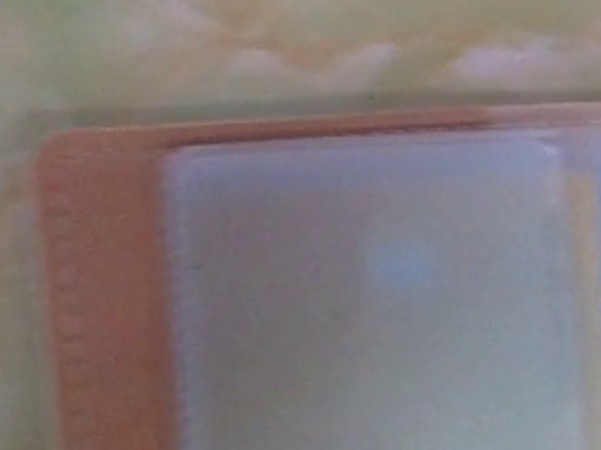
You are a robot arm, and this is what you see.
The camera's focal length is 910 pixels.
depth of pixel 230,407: 11.7 centimetres.
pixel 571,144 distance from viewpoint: 12.9 centimetres.
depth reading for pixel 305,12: 12.2 centimetres.
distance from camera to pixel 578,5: 13.0 centimetres.
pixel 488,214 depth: 12.6 centimetres.
